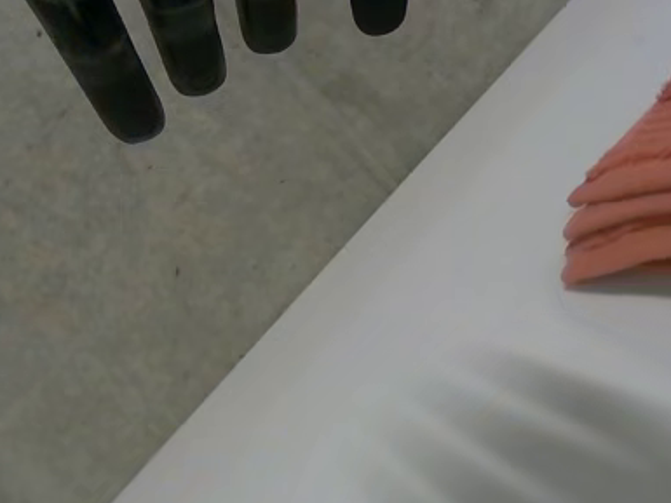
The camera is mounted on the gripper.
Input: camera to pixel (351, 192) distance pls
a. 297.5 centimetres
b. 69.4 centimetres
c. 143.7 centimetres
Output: b.
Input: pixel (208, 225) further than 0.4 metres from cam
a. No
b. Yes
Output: b.
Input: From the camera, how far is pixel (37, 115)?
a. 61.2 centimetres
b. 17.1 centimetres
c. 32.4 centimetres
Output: a.
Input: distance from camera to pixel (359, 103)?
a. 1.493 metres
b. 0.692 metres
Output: b.
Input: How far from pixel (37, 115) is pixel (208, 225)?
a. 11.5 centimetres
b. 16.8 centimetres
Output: b.
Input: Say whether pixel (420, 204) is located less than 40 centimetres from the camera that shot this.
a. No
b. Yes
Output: a.
